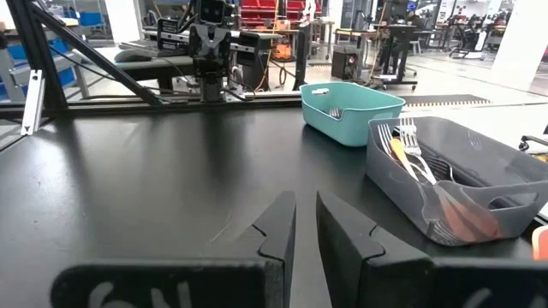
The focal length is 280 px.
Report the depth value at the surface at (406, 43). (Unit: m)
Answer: Measured from the camera, the surface at (406, 43) is 4.36 m away.
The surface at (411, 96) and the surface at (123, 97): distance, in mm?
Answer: From the surface at (411, 96) to the surface at (123, 97) it is 4374 mm.
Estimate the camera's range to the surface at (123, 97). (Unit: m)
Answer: The surface at (123, 97) lies at roughly 0.76 m from the camera.
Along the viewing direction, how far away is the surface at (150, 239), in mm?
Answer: The camera sees the surface at (150, 239) at a depth of 299 mm.
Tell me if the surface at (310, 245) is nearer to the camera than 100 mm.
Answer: No.
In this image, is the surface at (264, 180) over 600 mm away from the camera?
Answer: No.
